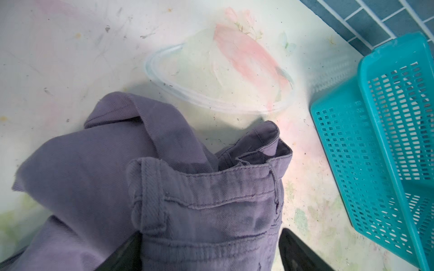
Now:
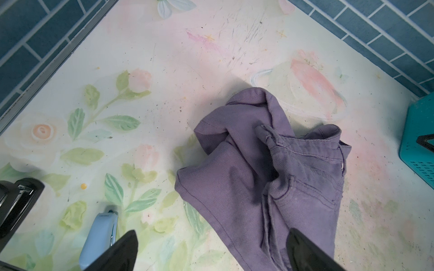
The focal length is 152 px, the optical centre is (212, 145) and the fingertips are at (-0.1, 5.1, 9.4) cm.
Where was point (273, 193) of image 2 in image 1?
out of view
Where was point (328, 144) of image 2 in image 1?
[255, 171]
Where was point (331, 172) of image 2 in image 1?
[258, 223]
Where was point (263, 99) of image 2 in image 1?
[136, 113]
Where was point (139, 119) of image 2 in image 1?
out of view
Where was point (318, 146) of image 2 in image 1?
[240, 179]
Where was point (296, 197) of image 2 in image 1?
out of view
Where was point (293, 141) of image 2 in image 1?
[201, 181]
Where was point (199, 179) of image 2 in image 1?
out of view
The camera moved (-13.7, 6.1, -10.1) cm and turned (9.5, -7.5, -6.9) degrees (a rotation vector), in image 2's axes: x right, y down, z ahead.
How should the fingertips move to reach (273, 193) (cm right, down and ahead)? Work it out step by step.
Same point in image 1: out of view, so can't triangulate
Depth ≈ 16.5 cm
Right of the camera ≈ 6.7 cm
Down from the camera ≈ 4.8 cm
Offset = (right, down, depth) - fingertips = (6.7, 4.8, 16.5) - (-0.1, 5.1, 9.4) = (6.8, -0.3, 7.1) cm
Between the fingers? no
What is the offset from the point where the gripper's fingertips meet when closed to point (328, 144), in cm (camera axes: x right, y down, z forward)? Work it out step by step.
Same point in image 1: (255, 171)
Lens distortion: small
Corrected for the turn = (255, 171) rotated by (-9.5, 7.5, 6.9) degrees = (275, 207)
Disparity in y = 207 - 144 = 63 px
Pixels from centre = 207 - 145 = 62 px
Depth = (focal length * move down - pixels from centre * move ahead) / disparity = (152 * 6.1 - 62 * (-10.1)) / 63 = (927.2 - (-626.2)) / 63 = 1553.4 / 63 = 24.7 cm
Right of the camera ≈ 19.0 cm
Down from the camera ≈ -0.3 cm
Offset = (right, down, depth) - fingertips = (19.0, -0.3, 24.7) - (-0.1, 5.1, 9.4) = (19.1, -5.4, 15.3) cm
Between the fingers? no
